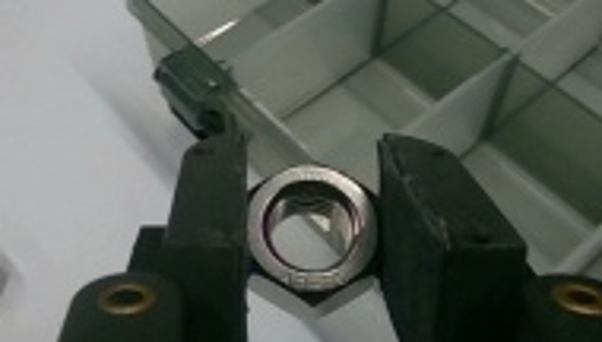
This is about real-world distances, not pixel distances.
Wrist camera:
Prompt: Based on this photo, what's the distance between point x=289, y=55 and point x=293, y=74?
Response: 0.9 cm

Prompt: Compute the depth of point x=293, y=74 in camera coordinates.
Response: 21.6 cm

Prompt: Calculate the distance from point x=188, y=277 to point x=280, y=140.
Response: 11.4 cm

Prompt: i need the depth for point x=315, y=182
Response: 9.8 cm

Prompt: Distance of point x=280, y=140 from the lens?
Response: 18.2 cm

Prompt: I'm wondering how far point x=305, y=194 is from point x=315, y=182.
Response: 0.2 cm

